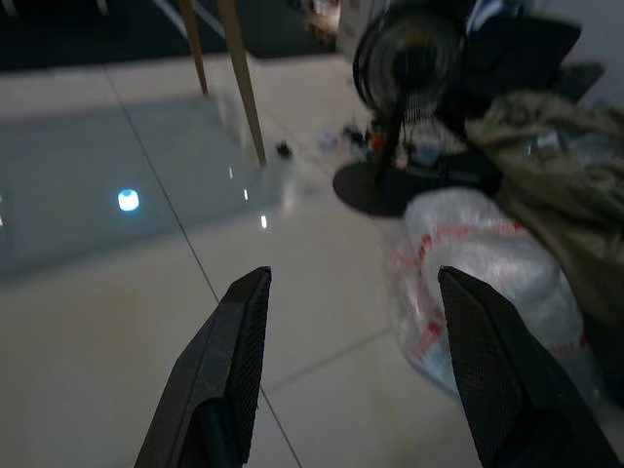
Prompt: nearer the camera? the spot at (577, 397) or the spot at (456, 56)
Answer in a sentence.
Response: Of the spot at (456, 56) and the spot at (577, 397), the one nearer the lens is the spot at (577, 397).

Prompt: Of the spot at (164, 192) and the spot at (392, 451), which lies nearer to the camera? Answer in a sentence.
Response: When the spot at (164, 192) and the spot at (392, 451) are compared by distance to the camera, the closer is the spot at (392, 451).

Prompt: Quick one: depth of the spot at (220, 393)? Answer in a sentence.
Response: The photo places the spot at (220, 393) at a depth of 2.7 in.

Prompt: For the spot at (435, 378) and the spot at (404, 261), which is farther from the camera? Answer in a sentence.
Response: Between the spot at (435, 378) and the spot at (404, 261), the object deeper in the scene is the spot at (404, 261).

